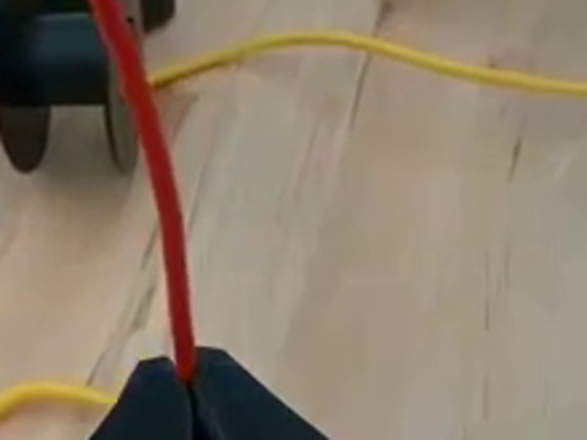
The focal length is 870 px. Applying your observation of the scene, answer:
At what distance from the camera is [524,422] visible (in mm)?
212

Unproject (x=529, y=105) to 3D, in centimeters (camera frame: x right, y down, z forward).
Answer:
(7.2, -3.6, 29.7)

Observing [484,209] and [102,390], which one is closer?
[102,390]

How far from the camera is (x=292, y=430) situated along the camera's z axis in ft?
0.28

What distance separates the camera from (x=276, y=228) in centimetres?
25.3

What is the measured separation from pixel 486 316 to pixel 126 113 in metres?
0.11

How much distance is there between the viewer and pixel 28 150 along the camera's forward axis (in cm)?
25.5

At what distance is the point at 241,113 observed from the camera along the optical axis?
29.0 centimetres

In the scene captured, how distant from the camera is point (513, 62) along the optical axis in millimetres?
314

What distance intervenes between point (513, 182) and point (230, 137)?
8.5 cm

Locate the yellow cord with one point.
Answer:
(497, 70)

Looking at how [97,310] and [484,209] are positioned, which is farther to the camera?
[484,209]

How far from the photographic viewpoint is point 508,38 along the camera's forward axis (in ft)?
1.06

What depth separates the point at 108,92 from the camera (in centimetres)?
24.1

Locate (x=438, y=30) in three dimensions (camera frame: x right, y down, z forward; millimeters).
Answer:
(49, -67, 326)

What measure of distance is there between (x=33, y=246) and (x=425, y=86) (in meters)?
0.14

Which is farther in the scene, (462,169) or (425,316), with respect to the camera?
(462,169)

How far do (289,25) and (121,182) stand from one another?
0.10m
